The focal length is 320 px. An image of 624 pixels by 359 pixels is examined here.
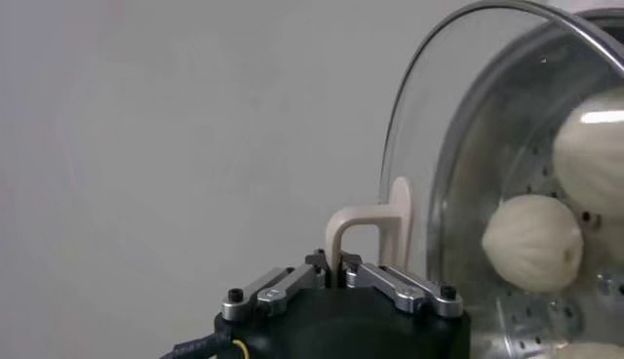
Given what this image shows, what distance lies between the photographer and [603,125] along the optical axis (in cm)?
17.2

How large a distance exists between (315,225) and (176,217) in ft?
0.78

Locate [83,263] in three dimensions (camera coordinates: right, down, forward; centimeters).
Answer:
(-40.6, 14.0, 56.6)

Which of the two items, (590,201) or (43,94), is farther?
(43,94)

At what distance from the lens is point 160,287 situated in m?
0.57

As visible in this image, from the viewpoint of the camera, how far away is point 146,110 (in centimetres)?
52.9

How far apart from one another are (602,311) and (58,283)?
2.457ft

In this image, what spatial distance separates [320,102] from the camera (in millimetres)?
518

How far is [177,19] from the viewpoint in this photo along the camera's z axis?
1.662ft

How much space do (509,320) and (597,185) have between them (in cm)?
16.8

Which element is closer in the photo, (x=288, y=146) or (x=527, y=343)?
(x=527, y=343)

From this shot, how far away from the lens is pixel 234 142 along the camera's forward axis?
1.743 ft

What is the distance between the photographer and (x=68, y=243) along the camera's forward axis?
56.2 centimetres

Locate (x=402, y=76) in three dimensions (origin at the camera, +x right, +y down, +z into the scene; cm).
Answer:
(14.2, -17.1, 50.7)

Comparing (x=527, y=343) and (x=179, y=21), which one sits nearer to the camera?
(x=527, y=343)

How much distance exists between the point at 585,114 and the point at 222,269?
1.718 ft

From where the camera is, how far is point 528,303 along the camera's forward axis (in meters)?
0.28
